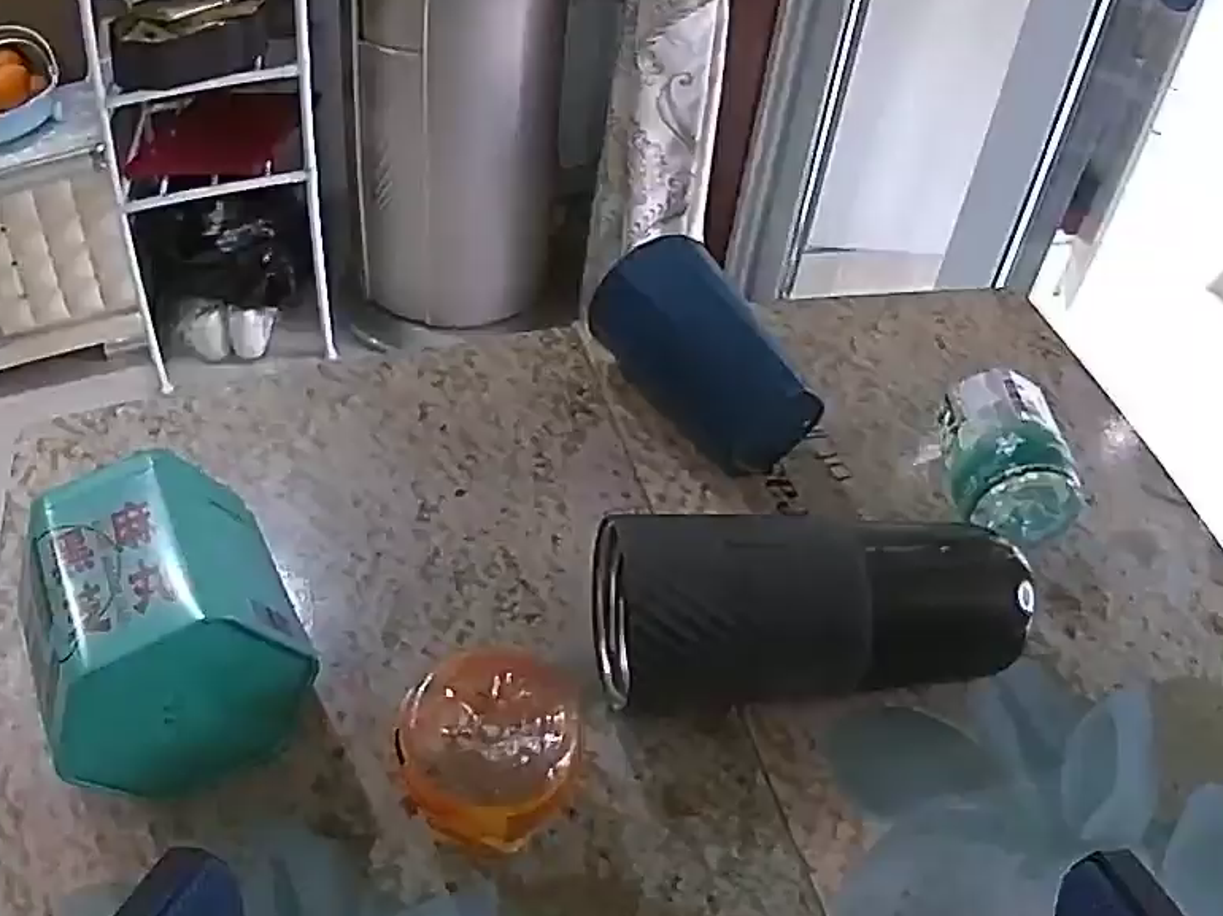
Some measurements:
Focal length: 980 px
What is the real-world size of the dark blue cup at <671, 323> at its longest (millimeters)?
around 129 mm

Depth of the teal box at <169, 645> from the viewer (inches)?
around 11.3 in

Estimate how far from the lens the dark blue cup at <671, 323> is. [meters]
around 0.470 m

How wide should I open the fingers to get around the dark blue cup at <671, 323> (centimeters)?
around 6.8 cm

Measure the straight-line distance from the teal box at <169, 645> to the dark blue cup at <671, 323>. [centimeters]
around 28.6 cm

